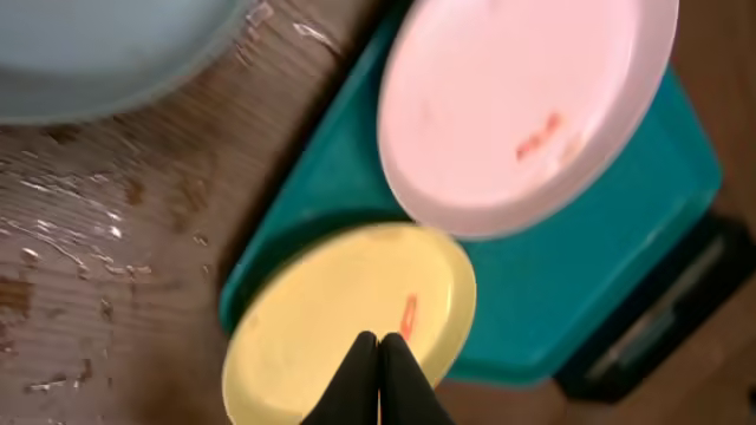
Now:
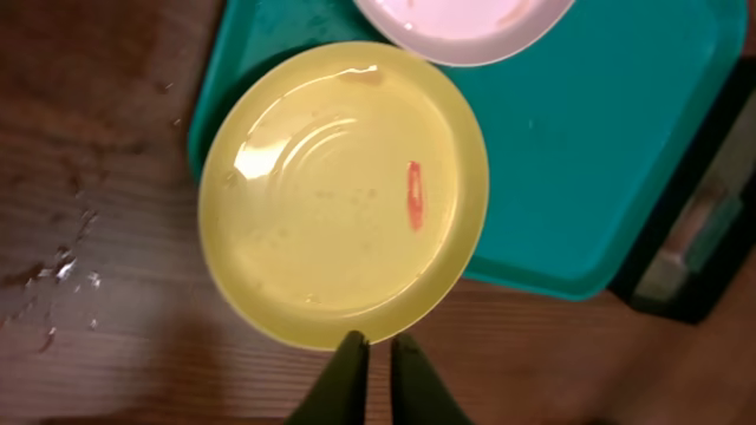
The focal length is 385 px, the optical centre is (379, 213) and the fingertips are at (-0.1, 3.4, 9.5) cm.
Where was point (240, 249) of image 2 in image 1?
[249, 374]
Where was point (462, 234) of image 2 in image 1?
[445, 344]
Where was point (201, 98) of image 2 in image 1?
[241, 261]
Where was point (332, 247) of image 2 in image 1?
[329, 364]
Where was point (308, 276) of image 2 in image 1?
[303, 387]
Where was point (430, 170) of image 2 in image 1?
[425, 300]
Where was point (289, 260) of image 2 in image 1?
[290, 376]
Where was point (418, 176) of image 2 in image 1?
[414, 305]
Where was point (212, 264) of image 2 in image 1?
[224, 387]
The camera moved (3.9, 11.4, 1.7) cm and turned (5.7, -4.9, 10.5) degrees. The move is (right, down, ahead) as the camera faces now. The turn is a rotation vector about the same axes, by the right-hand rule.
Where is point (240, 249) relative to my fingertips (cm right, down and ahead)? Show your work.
Match in image 1: (249, 374)
Lens distortion: small
Without the rotation = (249, 374) rotated by (-5.7, 4.9, -10.5) degrees = (315, 436)
Parallax in y = 436 − 249 = 187 px
Pixels from centre = 436 − 213 = 223 px
Depth = (focal length × move down − pixels from centre × move ahead) / parallax = (385 × 11.4 − 223 × 1.7) / 187 = (4389 − 379.1) / 187 = 4009.9 / 187 = 21.4 cm
Right of the camera = (x − centre x) × depth / focal length = (240 − 379) × 21.4 / 385 = -7.7 cm
Down from the camera = (y − centre y) × depth / focal length = (249 − 213) × 21.4 / 385 = 2.0 cm
Offset = (right, down, depth) − fingertips = (-7.7, 2.0, 21.4) − (-0.1, 3.4, 9.5) = (-7.6, -1.4, 11.9) cm
Is that point where the fingertips would close? no
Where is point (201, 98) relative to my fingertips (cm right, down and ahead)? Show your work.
Match in image 1: (241, 261)
Lens distortion: small
Without the rotation = (241, 261) rotated by (-5.7, 4.9, -10.5) degrees = (289, 320)
Parallax in y = 320 − 98 = 222 px
Pixels from centre = 320 − 213 = 107 px
Depth = (focal length × move down − pixels from centre × move ahead) / parallax = (385 × 11.4 − 107 × 1.7) / 222 = (4389 − 181.9) / 222 = 4207.1 / 222 = 19.0 cm
Right of the camera = (x − centre x) × depth / focal length = (201 − 379) × 19.0 / 385 = -8.8 cm
Down from the camera = (y − centre y) × depth / focal length = (98 − 213) × 19.0 / 385 = -5.7 cm
Offset = (right, down, depth) − fingertips = (-8.8, -5.7, 19.0) − (-0.1, 3.4, 9.5) = (-8.7, -9.1, 9.5) cm
Is that point where the fingertips would close? no
